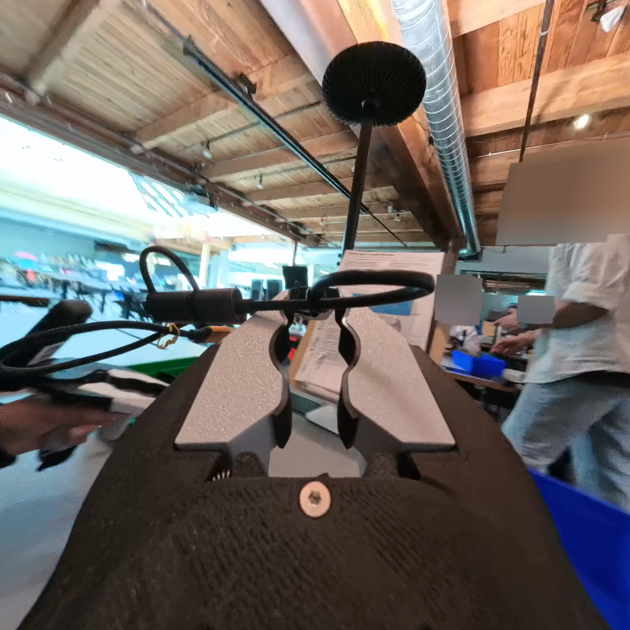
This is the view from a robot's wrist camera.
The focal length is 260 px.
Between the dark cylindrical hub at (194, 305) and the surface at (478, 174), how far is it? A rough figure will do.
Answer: 193 inches
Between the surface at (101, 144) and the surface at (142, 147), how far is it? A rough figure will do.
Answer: 27 inches
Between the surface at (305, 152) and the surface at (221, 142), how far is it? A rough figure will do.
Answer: 69 inches
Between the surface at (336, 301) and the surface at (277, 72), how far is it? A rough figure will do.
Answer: 143 inches
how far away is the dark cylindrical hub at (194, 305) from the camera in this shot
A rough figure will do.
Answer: 5 inches
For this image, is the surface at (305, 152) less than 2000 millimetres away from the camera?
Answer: no
